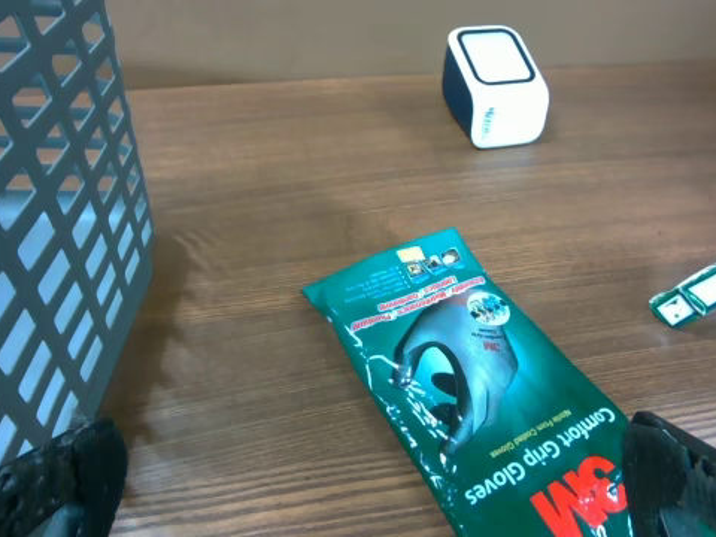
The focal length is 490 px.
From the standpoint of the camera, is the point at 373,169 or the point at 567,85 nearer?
the point at 373,169

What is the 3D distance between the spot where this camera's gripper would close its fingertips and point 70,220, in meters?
0.204

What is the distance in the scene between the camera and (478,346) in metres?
0.324

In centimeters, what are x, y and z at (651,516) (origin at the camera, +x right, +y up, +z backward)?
(5.1, -4.3, -8.1)

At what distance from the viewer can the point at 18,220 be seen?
0.194 m

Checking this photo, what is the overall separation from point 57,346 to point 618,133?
588 millimetres

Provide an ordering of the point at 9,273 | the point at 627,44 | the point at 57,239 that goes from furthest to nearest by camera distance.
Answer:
the point at 627,44
the point at 57,239
the point at 9,273

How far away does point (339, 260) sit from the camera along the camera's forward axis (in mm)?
403

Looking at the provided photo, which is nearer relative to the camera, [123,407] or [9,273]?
[9,273]

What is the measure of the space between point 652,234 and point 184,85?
0.563m

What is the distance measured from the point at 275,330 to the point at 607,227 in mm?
315

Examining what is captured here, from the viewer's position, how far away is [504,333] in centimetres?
33.5

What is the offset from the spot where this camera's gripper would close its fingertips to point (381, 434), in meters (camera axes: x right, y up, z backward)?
(0.012, -0.069, -0.203)

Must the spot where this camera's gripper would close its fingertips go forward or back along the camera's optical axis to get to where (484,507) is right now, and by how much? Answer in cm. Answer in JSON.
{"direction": "forward", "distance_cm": 15.9}

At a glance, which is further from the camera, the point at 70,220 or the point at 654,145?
the point at 654,145

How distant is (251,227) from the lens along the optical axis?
0.429 meters

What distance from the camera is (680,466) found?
74 millimetres

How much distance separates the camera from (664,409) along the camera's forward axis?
1.022 ft

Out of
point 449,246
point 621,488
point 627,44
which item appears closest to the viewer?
point 621,488

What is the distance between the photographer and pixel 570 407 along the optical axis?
296 millimetres

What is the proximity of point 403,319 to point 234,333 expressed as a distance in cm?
12.1

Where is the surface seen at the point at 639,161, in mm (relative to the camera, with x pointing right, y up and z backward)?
(308, 117, -516)

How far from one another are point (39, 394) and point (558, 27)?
2.315 feet

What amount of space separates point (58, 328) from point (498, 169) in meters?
0.413

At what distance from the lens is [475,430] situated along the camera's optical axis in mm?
283

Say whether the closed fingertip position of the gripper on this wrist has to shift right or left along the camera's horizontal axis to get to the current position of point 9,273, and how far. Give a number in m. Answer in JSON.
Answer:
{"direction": "left", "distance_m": 0.137}

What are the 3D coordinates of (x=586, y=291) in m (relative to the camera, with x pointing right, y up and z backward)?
(0.185, -0.019, -0.383)
